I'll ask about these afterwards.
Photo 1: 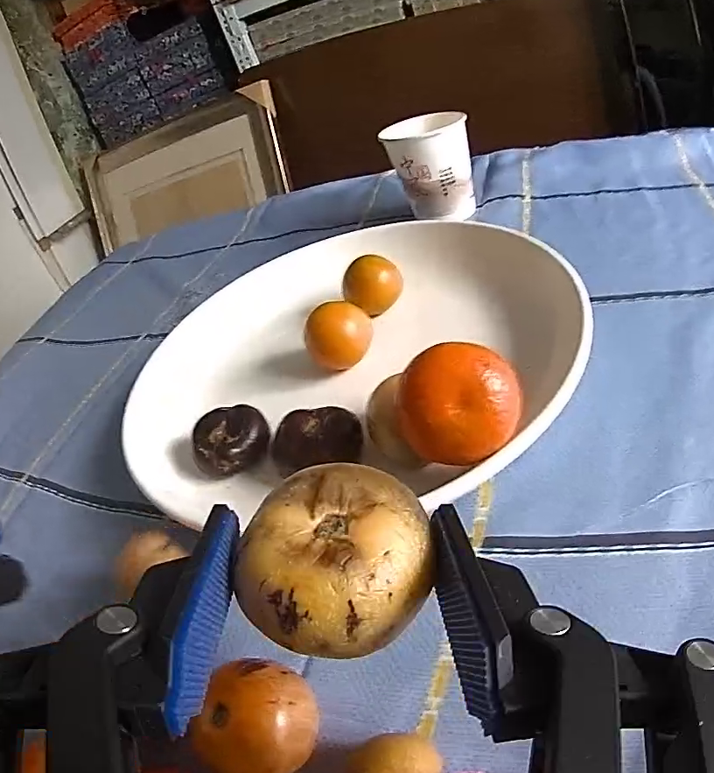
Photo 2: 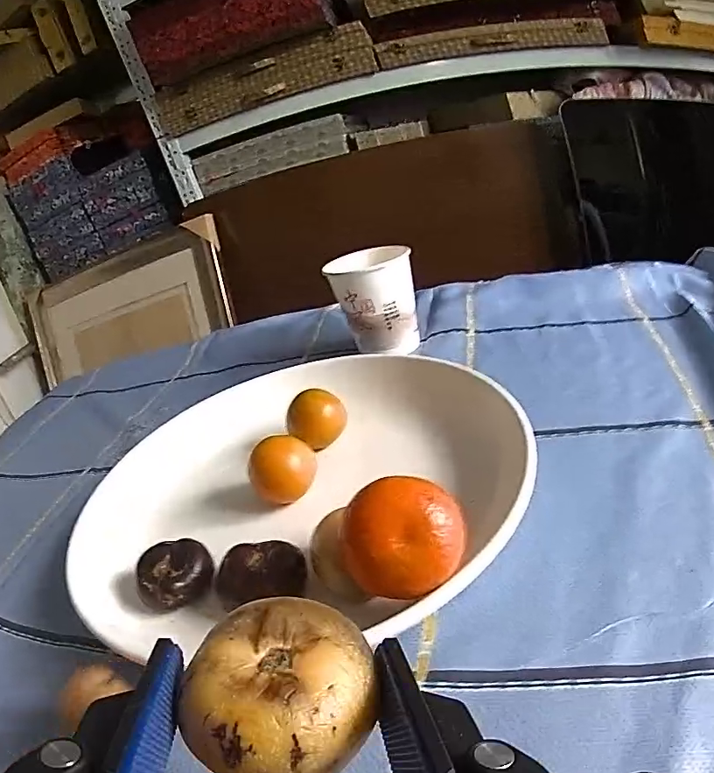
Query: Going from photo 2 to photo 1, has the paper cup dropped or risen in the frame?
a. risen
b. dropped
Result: a
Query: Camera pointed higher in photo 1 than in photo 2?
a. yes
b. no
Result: b
